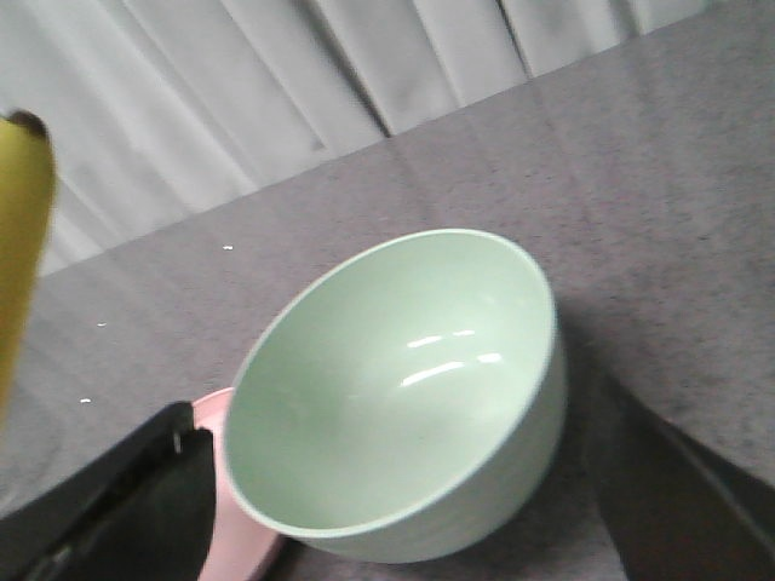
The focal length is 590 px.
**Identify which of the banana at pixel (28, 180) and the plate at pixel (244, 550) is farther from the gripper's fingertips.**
the plate

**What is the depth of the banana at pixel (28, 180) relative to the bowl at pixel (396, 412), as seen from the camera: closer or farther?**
closer

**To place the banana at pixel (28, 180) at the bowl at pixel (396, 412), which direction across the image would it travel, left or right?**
right

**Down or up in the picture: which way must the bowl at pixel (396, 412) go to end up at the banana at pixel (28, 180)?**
up

